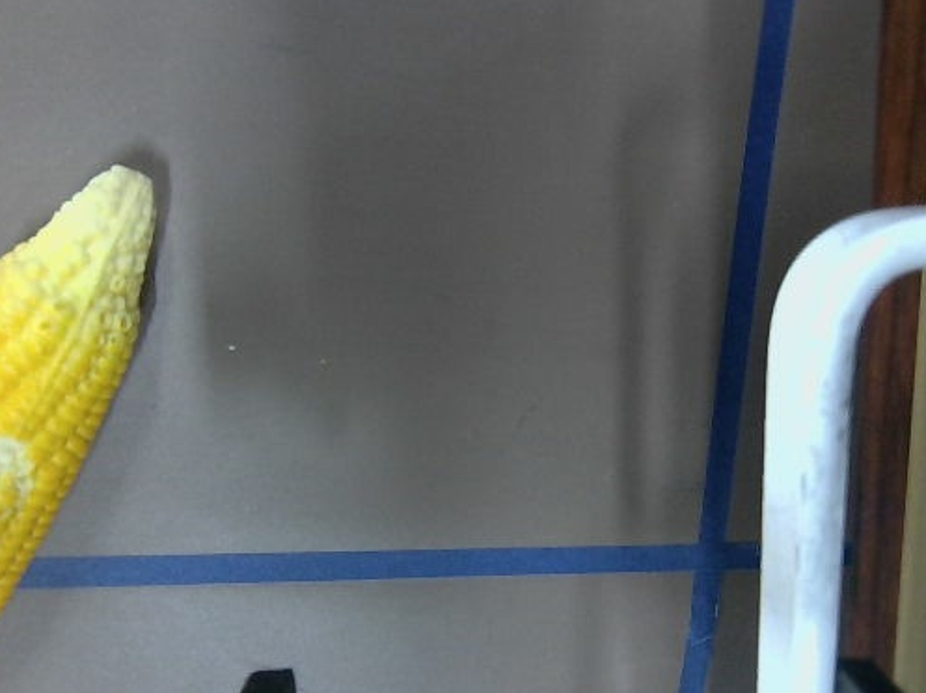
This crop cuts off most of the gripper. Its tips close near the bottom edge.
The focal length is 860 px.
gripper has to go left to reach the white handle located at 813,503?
No
